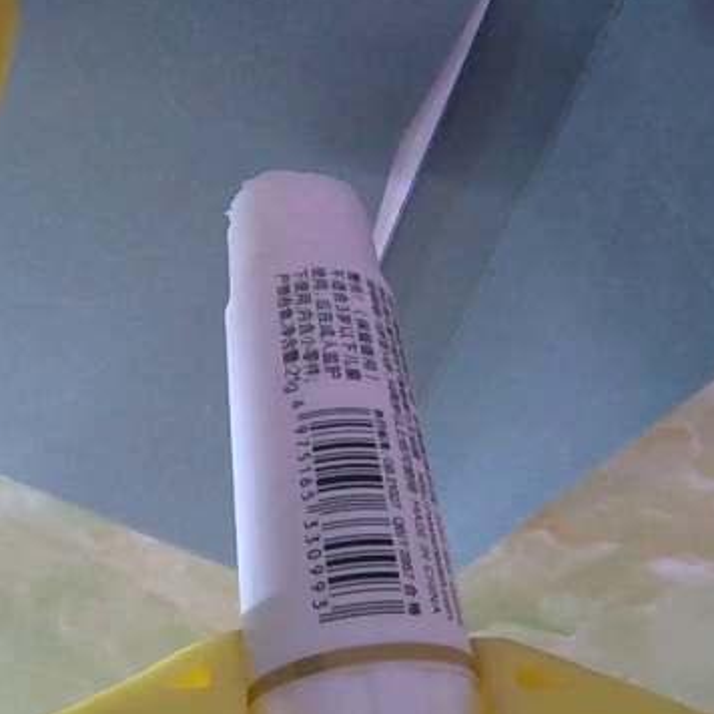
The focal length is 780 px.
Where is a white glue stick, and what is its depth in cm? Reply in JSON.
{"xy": [362, 694], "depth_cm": 7.1}
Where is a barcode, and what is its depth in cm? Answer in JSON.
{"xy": [362, 564], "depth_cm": 7.7}
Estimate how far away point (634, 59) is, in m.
0.149
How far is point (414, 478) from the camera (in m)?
0.087
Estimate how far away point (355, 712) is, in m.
0.070
